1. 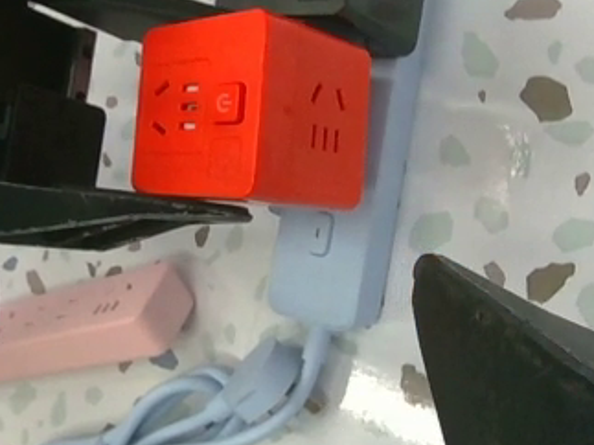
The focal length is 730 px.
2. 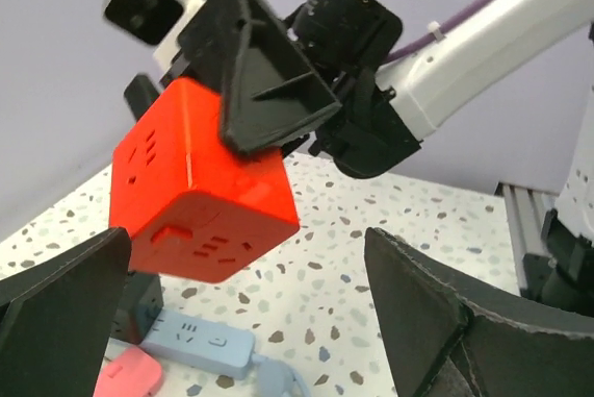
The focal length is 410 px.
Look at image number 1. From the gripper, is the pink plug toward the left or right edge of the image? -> left
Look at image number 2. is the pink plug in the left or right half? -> left
